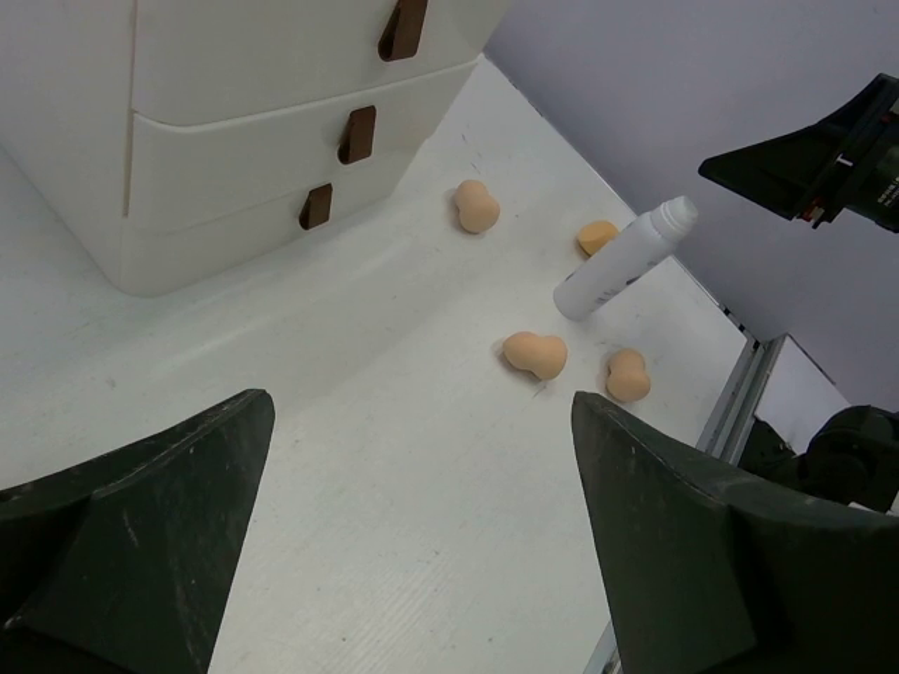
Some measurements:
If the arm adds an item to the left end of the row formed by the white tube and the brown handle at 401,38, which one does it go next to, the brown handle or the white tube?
The brown handle

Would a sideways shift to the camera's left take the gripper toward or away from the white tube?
Away from

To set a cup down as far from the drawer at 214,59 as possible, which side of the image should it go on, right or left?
Right

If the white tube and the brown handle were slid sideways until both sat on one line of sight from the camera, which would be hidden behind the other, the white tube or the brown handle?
The white tube

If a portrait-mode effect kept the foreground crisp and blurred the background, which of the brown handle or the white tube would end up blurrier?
The white tube

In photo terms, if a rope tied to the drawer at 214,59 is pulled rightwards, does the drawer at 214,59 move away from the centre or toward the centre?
Toward the centre

